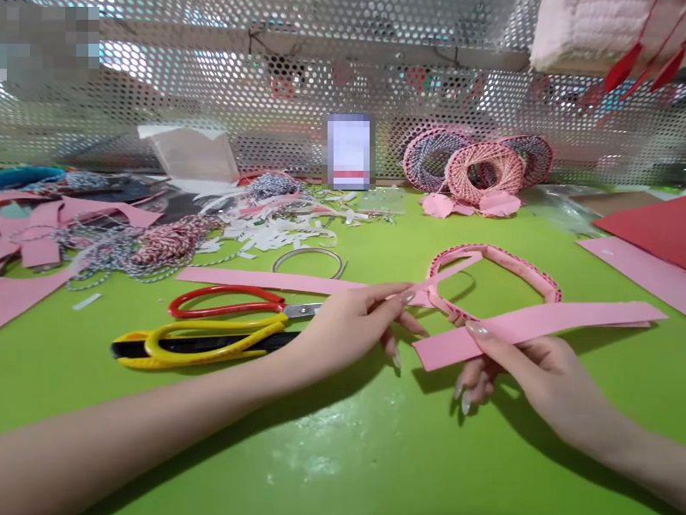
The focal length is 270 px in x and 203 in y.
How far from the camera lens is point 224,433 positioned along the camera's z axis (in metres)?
0.19

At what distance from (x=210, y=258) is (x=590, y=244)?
543 mm

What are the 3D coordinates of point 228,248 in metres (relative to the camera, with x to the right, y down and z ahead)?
(-0.147, -0.018, 0.383)

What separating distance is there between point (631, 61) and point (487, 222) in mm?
302

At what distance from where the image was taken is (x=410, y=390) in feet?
0.74

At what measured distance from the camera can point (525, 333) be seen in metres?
0.18

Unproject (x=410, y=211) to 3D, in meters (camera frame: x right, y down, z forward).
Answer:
(0.118, -0.105, 0.448)

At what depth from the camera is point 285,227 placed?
413 millimetres

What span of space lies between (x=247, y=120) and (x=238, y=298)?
0.52 m

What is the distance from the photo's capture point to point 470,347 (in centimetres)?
19.4

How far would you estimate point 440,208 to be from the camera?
441 mm

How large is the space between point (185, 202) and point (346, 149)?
306mm

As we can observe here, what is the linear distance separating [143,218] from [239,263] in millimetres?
199

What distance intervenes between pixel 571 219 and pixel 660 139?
19.36 inches

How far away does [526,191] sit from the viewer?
1.593 ft

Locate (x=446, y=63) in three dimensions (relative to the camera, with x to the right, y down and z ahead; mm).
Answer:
(148, -371, 347)

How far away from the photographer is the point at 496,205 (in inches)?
16.84

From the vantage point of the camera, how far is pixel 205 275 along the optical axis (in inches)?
13.48
